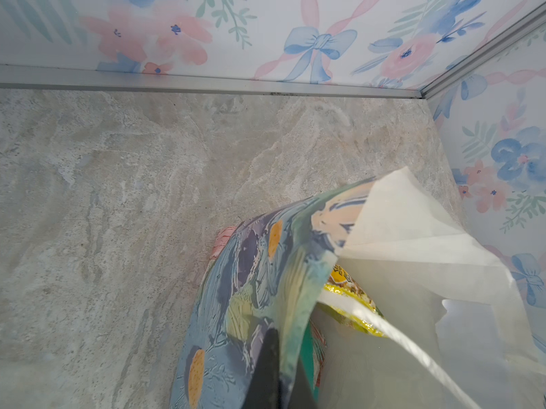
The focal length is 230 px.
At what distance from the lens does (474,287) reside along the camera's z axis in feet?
0.508

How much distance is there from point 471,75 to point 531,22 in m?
0.134

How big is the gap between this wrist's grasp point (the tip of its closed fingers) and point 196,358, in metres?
0.117

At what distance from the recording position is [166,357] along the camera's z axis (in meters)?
0.271

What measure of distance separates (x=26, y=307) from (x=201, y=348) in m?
0.201

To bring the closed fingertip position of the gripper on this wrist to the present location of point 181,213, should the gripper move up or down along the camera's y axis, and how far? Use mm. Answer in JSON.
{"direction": "up", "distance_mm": 41}

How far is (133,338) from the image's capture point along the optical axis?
262 mm

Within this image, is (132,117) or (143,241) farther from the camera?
(132,117)

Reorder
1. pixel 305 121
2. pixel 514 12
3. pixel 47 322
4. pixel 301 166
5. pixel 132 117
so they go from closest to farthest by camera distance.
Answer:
pixel 47 322, pixel 132 117, pixel 301 166, pixel 305 121, pixel 514 12

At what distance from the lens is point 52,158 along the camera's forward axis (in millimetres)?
270

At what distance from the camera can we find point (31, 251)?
0.801ft

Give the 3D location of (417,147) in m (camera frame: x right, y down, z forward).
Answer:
(0.390, -0.143, 0.605)

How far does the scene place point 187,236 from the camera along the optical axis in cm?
31.1

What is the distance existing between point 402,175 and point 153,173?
301mm

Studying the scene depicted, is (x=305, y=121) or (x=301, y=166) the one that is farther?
(x=305, y=121)

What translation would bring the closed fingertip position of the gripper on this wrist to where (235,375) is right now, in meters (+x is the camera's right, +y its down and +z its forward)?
(-0.022, 0.027, 0.021)

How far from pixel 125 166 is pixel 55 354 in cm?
19.8

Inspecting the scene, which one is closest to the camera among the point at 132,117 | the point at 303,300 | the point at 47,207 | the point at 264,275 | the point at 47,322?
the point at 303,300

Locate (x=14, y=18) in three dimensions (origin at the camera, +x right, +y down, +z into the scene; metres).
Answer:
(-0.261, -0.177, 0.247)

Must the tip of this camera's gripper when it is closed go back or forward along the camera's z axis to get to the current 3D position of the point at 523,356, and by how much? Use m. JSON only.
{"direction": "forward", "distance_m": 0.054}

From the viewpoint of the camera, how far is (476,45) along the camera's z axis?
573mm

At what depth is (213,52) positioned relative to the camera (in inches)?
14.15

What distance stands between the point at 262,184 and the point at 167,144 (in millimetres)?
148

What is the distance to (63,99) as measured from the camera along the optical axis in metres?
0.286

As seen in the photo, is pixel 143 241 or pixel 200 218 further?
pixel 200 218

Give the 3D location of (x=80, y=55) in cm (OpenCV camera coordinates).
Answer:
(-23.9, -17.5, 30.0)

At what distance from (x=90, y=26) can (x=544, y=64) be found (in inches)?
34.78
